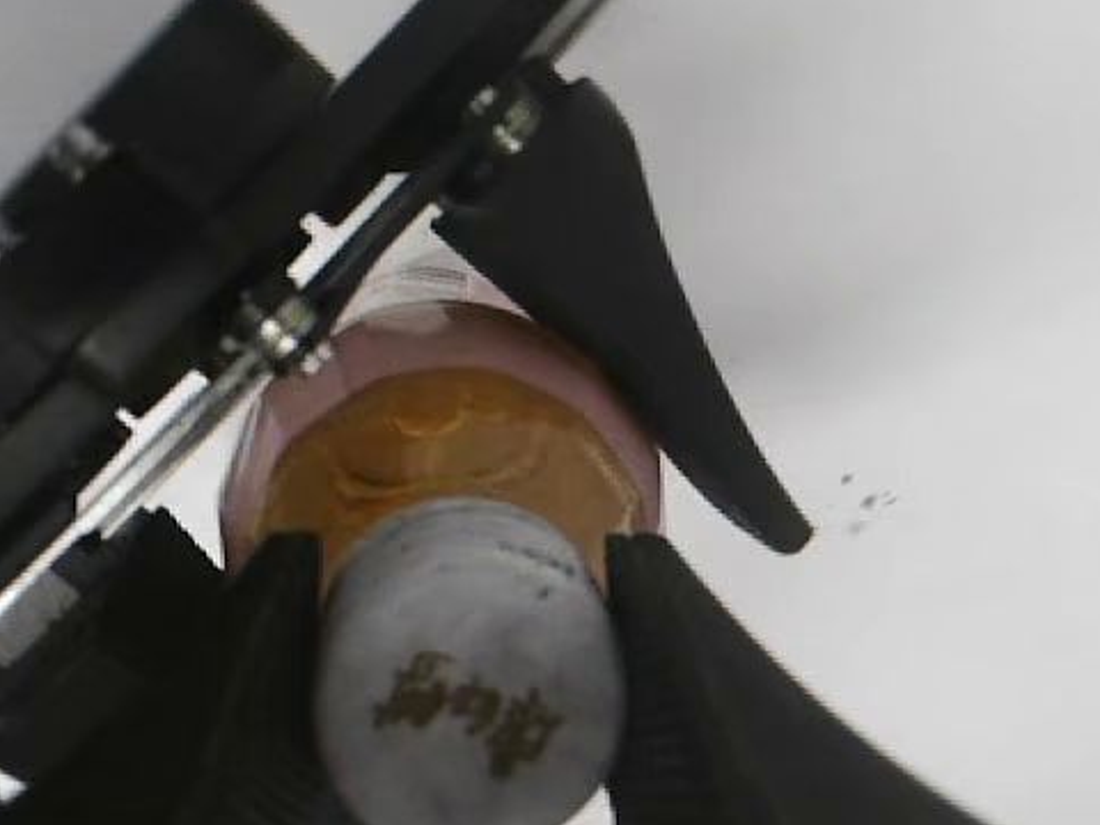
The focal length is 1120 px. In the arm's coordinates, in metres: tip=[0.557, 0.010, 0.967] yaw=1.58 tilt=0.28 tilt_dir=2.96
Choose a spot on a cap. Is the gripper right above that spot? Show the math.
Cap: at (468, 684)
Where the gripper would land: (469, 624)
Gap right in the picture ≈ -0.002 m
Gap up in the picture ≈ 0.005 m (measured parallel to the ground, though from here the point appears below the landing spot)
Picture right, in the arm's axes = (cos(yaw), sin(yaw)) = (cos(1.58), sin(1.58)) = (-0.009, 1.000)
Picture up, in the arm's axes = (-sin(yaw), cos(yaw)) = (-1.000, -0.009)
Move = gap right × picture right + gap up × picture up = -0.002 × (-0.009, 1.000) + 0.005 × (-1.000, -0.009) = (-0.005, -0.002) m
Target = tip + move = (0.557, 0.010) + (-0.005, -0.002) = (0.552, 0.008) m
Distance to move = √((-0.005)² + (-0.002)²) = 0.005 m
Lined up (within 0.02 m)? 0.005 < 0.02, so yes
